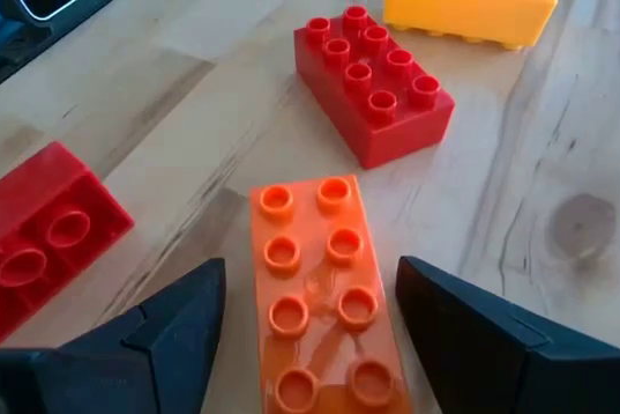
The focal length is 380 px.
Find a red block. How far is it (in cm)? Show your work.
Location: (374, 75)
Opposite edges: (327, 113), (411, 55)
Span in the image = √((411 − 327)² + (113 − 55)²) = 102 px
Real span ≈ 3.5 cm
Distance from the camera = focal length × real span ÷ span in the image = 380 × 3.5 ÷ 102 = 13.0 cm
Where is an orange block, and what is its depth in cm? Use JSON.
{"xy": [327, 294], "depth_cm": 9.1}
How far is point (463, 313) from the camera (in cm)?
7.5
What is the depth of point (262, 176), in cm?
13.2
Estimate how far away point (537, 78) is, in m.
0.144
